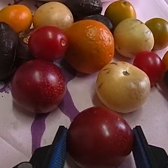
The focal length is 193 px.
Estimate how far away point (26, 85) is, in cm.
11.8
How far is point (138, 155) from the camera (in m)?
0.101
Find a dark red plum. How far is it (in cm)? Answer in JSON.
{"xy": [101, 138], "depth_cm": 10.2}
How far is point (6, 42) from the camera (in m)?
0.135
